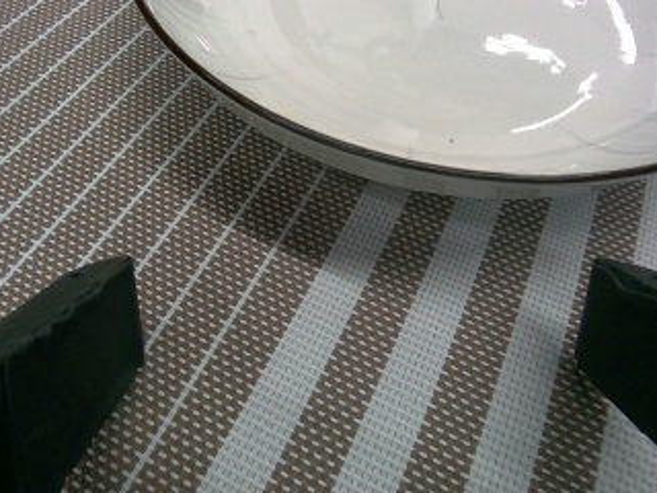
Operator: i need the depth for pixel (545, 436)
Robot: 9.1 cm
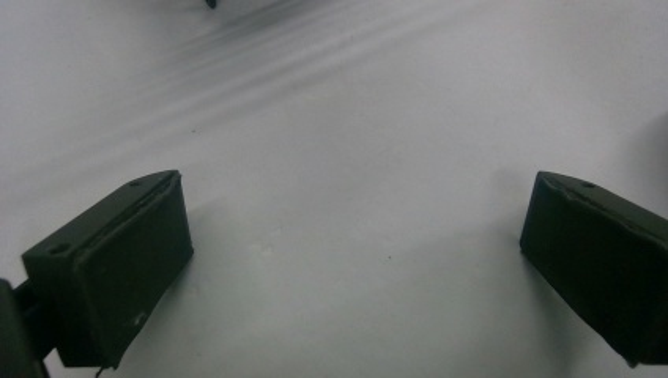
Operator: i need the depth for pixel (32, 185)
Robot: 10.1 cm
